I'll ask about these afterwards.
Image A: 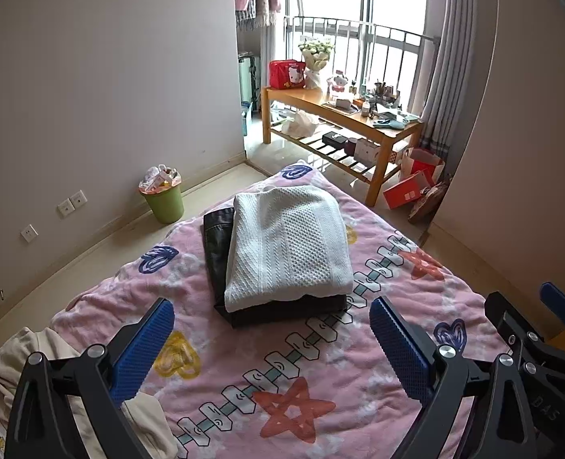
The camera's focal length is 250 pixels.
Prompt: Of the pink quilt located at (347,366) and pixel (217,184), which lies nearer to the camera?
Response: pink quilt located at (347,366)

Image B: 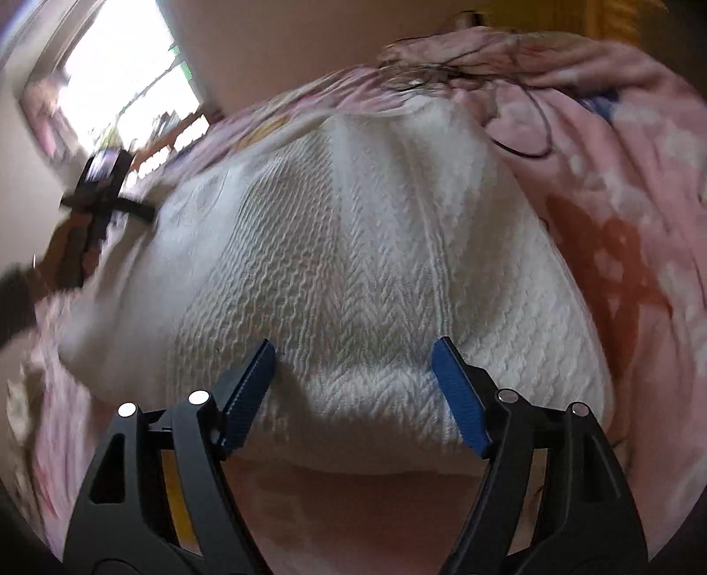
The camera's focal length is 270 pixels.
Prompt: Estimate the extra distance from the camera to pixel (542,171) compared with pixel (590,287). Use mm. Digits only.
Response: 74

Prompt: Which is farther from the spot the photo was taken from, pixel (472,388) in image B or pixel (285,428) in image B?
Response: pixel (285,428) in image B

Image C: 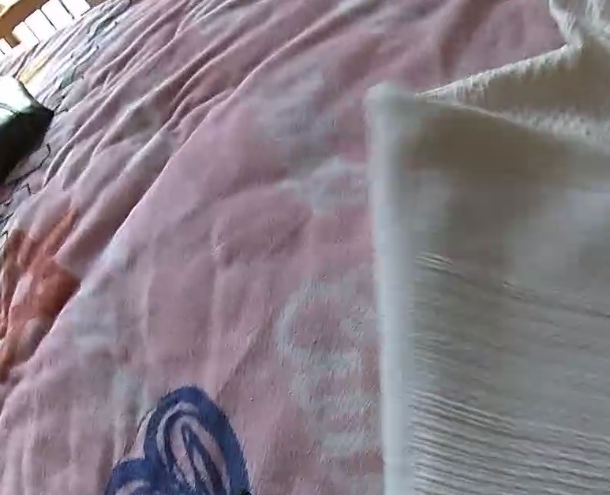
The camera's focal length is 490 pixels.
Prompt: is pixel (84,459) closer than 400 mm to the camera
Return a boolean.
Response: true

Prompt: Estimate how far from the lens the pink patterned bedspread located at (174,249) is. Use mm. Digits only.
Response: 344

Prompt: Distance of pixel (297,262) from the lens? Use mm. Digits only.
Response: 296

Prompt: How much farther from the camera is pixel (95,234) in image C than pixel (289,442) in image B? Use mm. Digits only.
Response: 282

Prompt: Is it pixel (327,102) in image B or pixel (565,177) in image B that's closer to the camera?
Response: pixel (565,177) in image B

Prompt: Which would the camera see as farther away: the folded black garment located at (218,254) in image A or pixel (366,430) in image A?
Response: folded black garment located at (218,254) in image A

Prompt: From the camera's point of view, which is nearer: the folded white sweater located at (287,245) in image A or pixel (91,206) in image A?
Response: folded white sweater located at (287,245) in image A

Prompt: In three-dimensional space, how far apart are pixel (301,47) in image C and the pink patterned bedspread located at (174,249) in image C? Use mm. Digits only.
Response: 204

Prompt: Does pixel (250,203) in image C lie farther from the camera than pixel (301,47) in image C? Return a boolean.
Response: false

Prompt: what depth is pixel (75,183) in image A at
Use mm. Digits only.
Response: 1009

